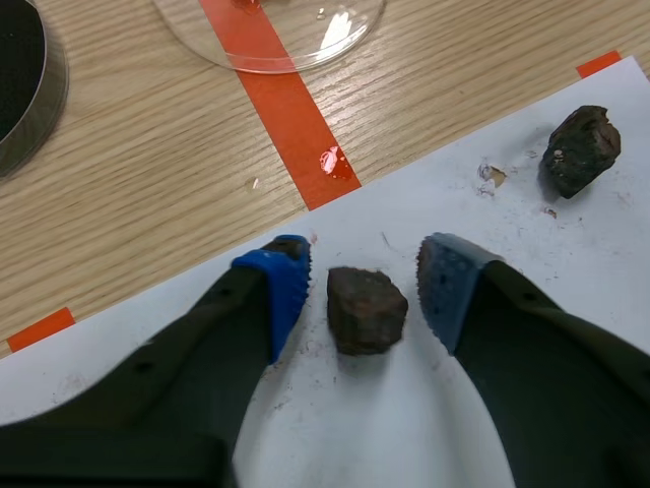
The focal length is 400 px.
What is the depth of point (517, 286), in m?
0.098
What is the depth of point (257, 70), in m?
0.144
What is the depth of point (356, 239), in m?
0.133
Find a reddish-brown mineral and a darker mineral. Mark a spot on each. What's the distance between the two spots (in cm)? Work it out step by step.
Reddish-brown mineral: pixel (366, 309), depth ≈ 12.1 cm
Darker mineral: pixel (579, 150), depth ≈ 12.5 cm
Gap across the image ≈ 8.4 cm
Depth gap = 12.5 - 12.1 = 0.4 cm
Total distance = sqrt(gap across the image^2 + depth gap^2) = sqrt(8.4^2 + 0.4^2) = 8.4 cm
